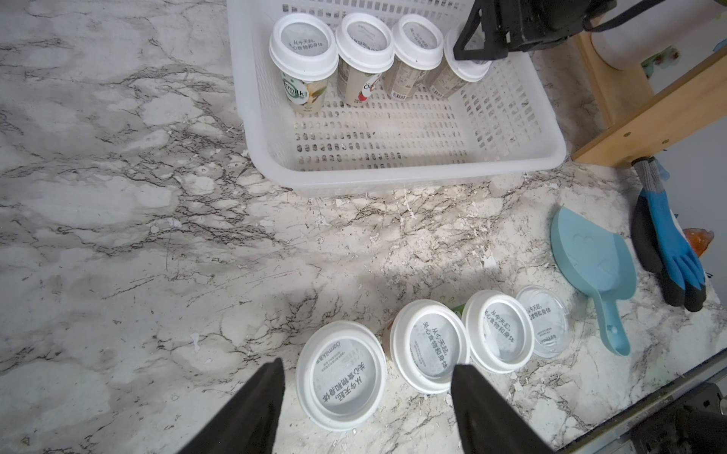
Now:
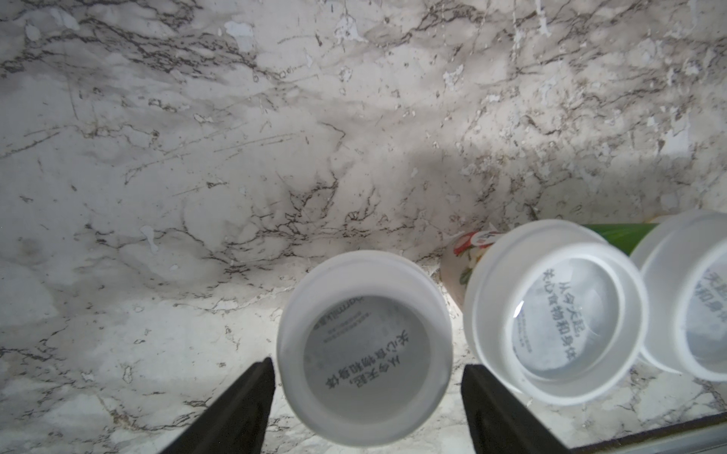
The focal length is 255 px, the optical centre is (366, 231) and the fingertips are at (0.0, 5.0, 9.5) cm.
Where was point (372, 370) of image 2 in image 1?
[347, 387]
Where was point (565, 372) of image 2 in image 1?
[444, 374]
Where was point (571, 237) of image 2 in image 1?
[427, 304]
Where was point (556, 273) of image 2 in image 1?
[429, 324]
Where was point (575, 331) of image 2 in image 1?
[444, 352]
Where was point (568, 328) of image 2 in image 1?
[440, 351]
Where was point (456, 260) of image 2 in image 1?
[388, 332]
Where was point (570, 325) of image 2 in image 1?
[441, 349]
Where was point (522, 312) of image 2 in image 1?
[417, 344]
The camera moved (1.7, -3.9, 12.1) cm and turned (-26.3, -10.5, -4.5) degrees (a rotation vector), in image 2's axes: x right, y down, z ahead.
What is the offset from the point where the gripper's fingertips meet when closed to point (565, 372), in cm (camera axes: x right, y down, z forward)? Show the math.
Same point in image 1: (444, 374)
Lens distortion: small
Without the rotation = (444, 374) rotated by (26.3, 10.5, 4.5) degrees = (478, 255)
Disparity in y = 255 − 372 = -117 px
Pixels from centre = 255 − 231 = 24 px
Depth = (focal length × move down − pixels from centre × move ahead) ÷ disparity = (255 × (-3.9) − 24 × 12.1) ÷ (-117) = (-994.5 − 290.4) ÷ (-117) = -1284.9 ÷ (-117) = 11.0 cm
Right of the camera ≈ 8.6 cm
Down from the camera ≈ 5.8 cm
From the fingertips = (right, down, depth) − fingertips = (8.6, 5.8, 11.0) − (0.0, 5.0, 9.5) = (8.6, 0.8, 1.5) cm
Between the fingers? no
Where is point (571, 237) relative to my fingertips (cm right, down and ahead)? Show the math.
Same point in image 1: (427, 304)
Lens distortion: small
Without the rotation = (427, 304) rotated by (26.3, 10.5, 4.5) degrees = (476, 192)
Disparity in x = 476 − 571 = -95 px
Pixels from centre = 476 − 366 = 110 px
Depth = (focal length × move right − pixels from centre × move ahead) ÷ disparity = (255 × 1.7 − 110 × 12.1) ÷ (-95) = (433.5 − 1331) ÷ (-95) = -897.5 ÷ (-95) = 9.4 cm
Right of the camera = (x − centre x) × depth ÷ focal length = (571 − 366) × 9.4 ÷ 255 = 7.6 cm
Down from the camera = (y − centre y) × depth ÷ focal length = (237 − 231) × 9.4 ÷ 255 = 0.2 cm
From the fingertips = (right, down, depth) − fingertips = (7.6, 0.2, 9.4) − (0.0, 5.0, 9.5) = (7.6, -4.8, -0.1) cm
Between the fingers? no
